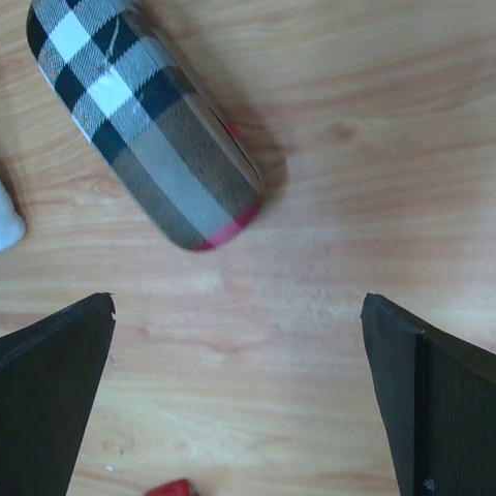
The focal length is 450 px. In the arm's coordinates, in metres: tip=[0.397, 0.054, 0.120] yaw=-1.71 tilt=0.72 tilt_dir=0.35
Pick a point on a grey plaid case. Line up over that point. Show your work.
Grey plaid case: at (146, 119)
Spot straight below the gripper: (310, 241)
Gap right in the picture ≈ -0.070 m
Gap up in the picture ≈ 0.062 m
Picture right, in the arm's axes = (cos(yaw), sin(yaw)) = (cos(-1.71), sin(-1.71)) = (-0.139, -0.990)
Picture up, in the arm's axes = (-sin(yaw), cos(yaw)) = (0.990, -0.139)
Move = gap right × picture right + gap up × picture up = -0.070 × (-0.139, -0.990) + 0.062 × (0.990, -0.139) = (0.071, 0.061) m
Goal = tip + move = (0.397, 0.054) + (0.071, 0.061) = (0.468, 0.115) m
Distance to move = √(0.071² + 0.061²) = 0.094 m
Lined up before the move (within 0.02 m)? 0.094 ≥ 0.02, so no
